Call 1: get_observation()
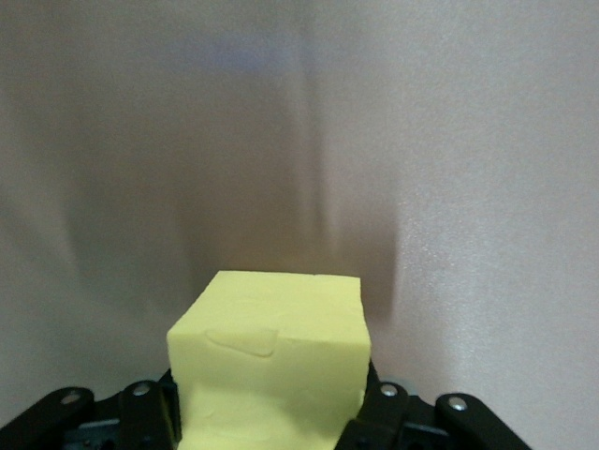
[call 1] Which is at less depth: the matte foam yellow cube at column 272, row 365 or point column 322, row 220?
The matte foam yellow cube at column 272, row 365

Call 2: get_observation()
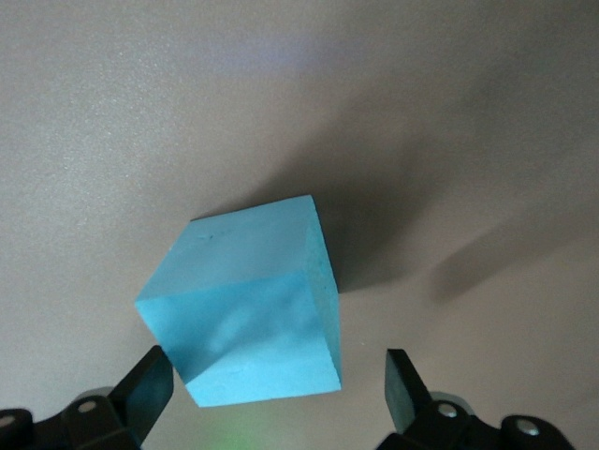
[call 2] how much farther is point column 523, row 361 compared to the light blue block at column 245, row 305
Roughly 3.4 inches

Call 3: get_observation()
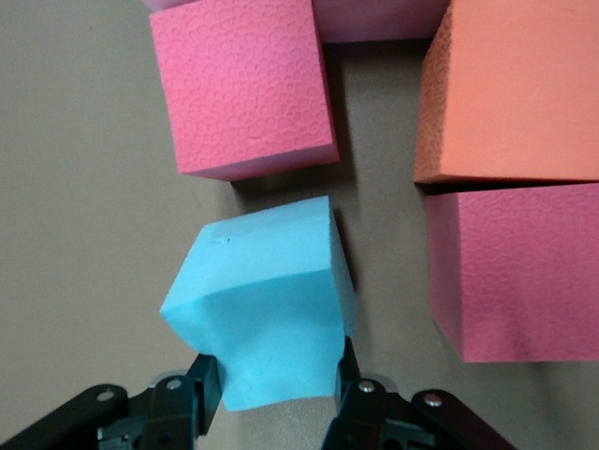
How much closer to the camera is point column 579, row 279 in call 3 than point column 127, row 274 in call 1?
2.0 inches

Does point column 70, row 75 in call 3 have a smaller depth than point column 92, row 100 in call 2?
No

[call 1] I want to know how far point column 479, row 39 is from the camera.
Roughly 5.2 inches

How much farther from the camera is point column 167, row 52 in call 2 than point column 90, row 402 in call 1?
1.3 inches

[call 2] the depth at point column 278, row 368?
Roughly 5.2 inches

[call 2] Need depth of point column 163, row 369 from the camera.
Roughly 5.6 inches

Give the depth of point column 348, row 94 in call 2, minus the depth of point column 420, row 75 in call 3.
-1.4 inches

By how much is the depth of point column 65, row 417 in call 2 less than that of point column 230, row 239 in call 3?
1.9 inches

